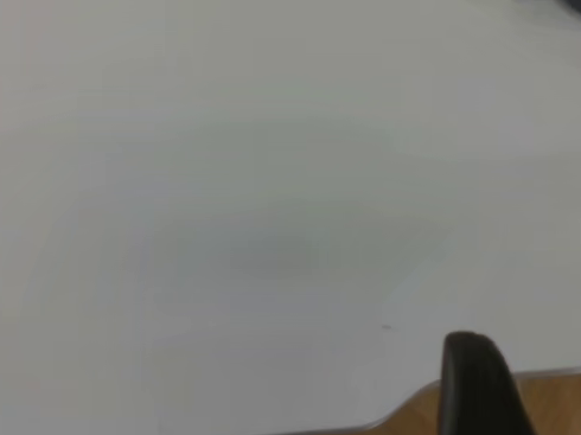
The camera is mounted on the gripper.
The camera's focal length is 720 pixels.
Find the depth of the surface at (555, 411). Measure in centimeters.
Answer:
About 147.3cm.
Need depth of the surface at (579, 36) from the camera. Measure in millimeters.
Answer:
About 568mm.
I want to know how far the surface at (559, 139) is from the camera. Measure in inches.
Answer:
About 20.8in.
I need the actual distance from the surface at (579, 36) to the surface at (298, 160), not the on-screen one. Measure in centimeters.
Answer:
About 24.9cm.
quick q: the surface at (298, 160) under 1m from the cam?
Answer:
Yes.
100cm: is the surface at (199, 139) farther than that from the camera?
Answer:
No.
